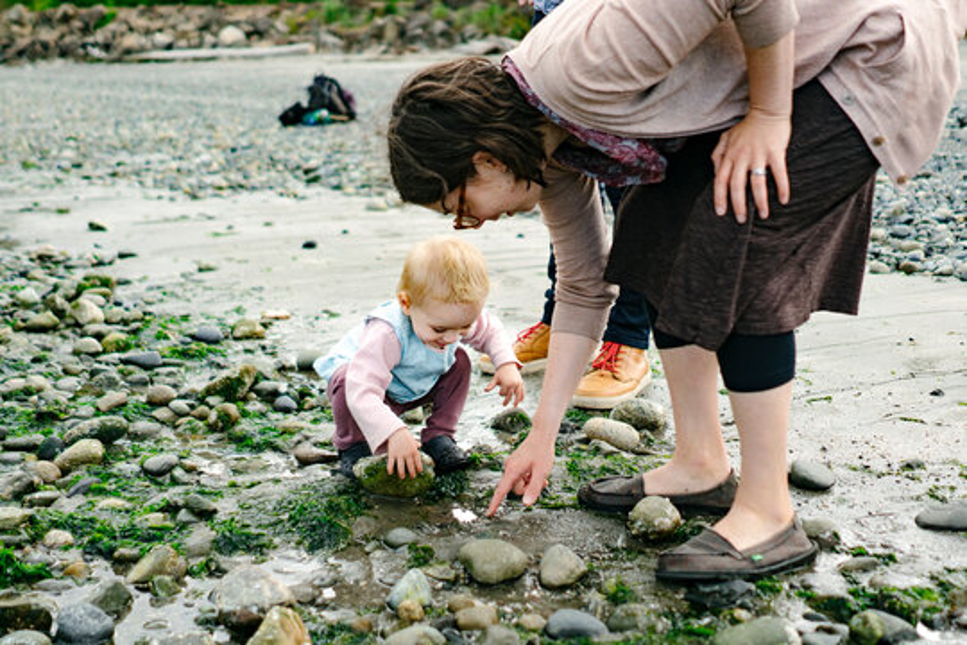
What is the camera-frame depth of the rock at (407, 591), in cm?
234.8
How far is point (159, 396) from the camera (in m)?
3.770
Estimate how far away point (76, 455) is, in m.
3.211
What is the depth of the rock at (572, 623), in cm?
220.9
